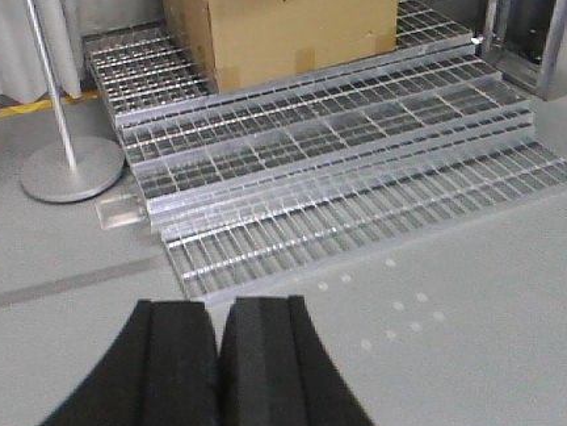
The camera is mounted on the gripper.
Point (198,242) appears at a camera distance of 1.42 metres.
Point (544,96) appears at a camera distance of 1.90 metres.
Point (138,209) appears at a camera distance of 1.55 metres.
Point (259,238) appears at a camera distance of 1.44 metres.
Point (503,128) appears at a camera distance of 1.64 metres.
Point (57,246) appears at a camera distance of 1.45 metres.
